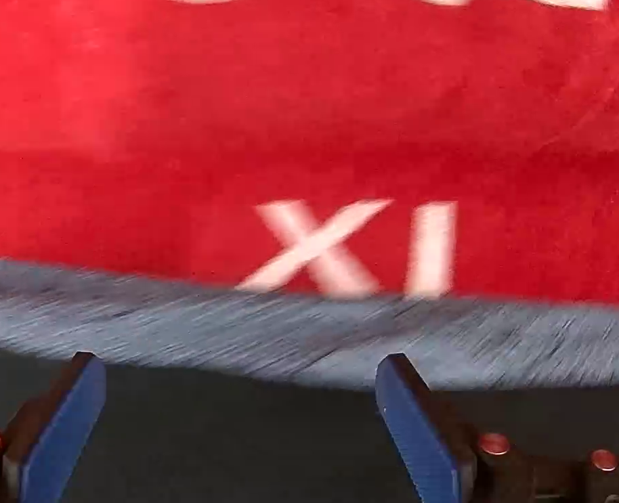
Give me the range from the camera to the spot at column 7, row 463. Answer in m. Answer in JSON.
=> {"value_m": 0.056}
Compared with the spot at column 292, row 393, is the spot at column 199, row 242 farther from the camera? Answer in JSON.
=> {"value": true}
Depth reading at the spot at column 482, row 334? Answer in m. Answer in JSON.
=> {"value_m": 0.177}
